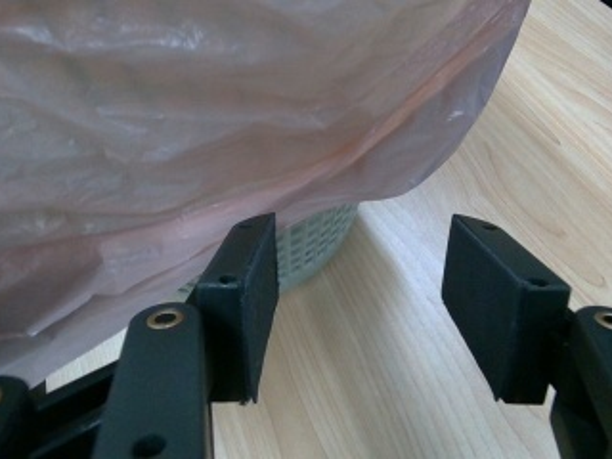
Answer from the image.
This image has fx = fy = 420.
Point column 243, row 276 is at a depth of 0.075 m.
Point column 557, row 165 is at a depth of 0.331 m.
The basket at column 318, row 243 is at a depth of 0.257 m.
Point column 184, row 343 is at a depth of 0.063 m.
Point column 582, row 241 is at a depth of 0.293 m.
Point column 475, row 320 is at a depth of 0.087 m.
